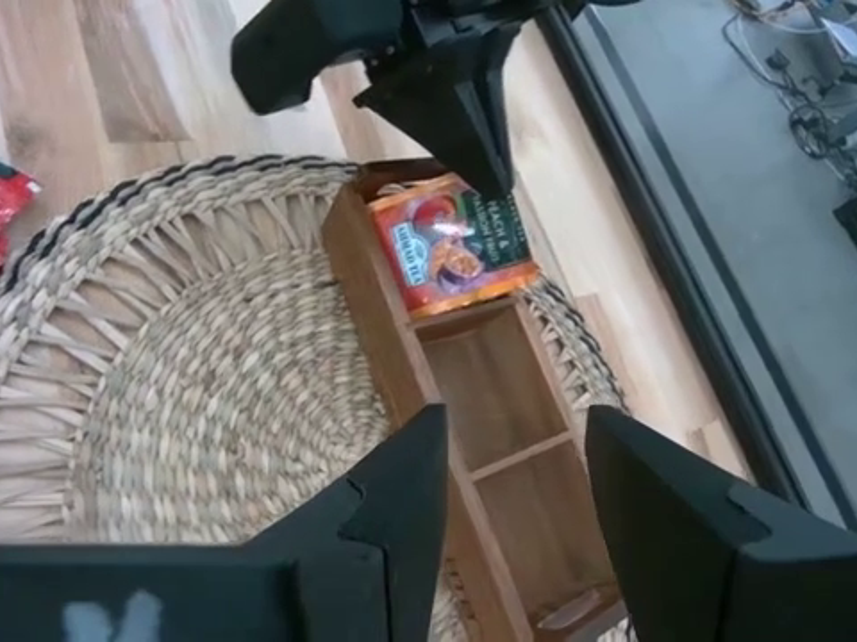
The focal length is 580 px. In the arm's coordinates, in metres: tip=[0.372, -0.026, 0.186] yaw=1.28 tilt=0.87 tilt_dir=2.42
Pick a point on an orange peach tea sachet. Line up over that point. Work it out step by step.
Orange peach tea sachet: pixel (454, 239)
Spot straight below the gripper: (299, 516)
Offset right in the image ≈ 0.054 m
Offset up in the image ≈ 0.137 m
Image right, in the arm's axes = (cos(yaw), sin(yaw)) = (cos(1.28), sin(1.28)) = (0.287, 0.958)
Image up, in the arm's axes = (-sin(yaw), cos(yaw)) = (-0.958, 0.287)
Move = offset right · image right + offset up · image up = 0.054 · (0.287, 0.958) + 0.137 · (-0.958, 0.287) = (-0.116, 0.091) m
Goal = tip + move = (0.372, -0.026) + (-0.116, 0.091) = (0.256, 0.065) m
Distance to move = √((-0.116)² + 0.091²) = 0.147 m
Lined up before the move (within 0.02 m)? 0.147 ≥ 0.02, so no
